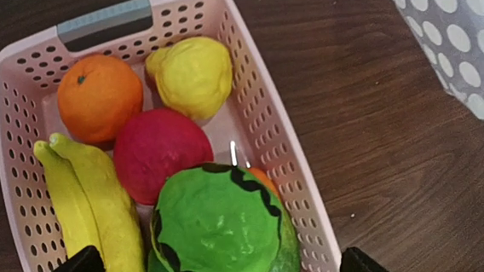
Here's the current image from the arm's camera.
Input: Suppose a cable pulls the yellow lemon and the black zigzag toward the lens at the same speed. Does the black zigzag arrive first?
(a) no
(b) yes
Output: (b) yes
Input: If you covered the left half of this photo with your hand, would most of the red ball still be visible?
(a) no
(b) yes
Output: (a) no
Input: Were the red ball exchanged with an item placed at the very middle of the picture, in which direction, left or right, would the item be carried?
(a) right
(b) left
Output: (b) left
